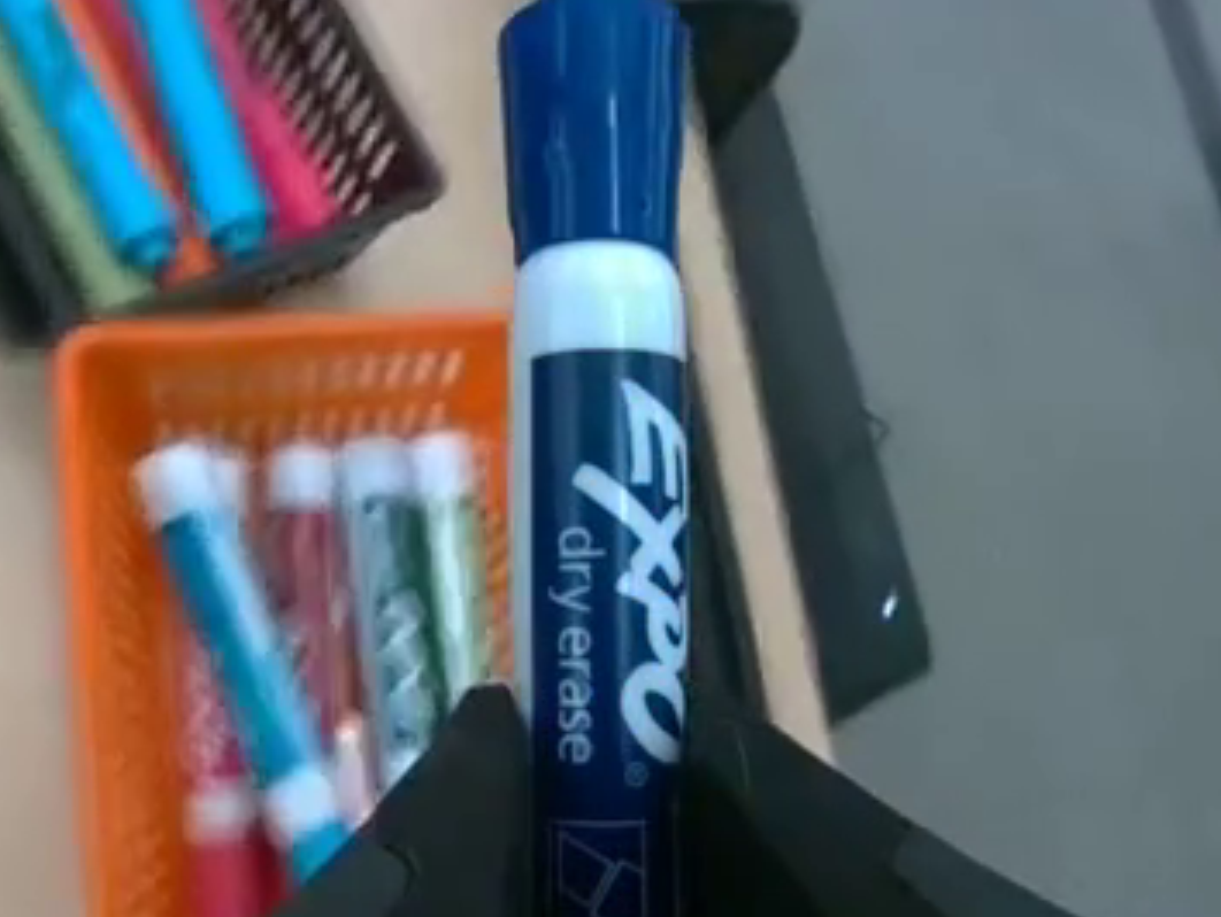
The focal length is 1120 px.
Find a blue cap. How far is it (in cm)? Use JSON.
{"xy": [598, 39], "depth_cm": 9.8}
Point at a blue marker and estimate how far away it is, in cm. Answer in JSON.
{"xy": [129, 205], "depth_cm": 27.3}
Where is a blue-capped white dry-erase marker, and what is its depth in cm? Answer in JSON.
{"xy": [177, 477], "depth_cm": 25.2}
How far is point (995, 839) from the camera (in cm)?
123.6
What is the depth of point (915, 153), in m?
1.492
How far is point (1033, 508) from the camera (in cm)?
137.3
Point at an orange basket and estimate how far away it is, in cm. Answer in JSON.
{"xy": [267, 377], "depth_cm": 26.2}
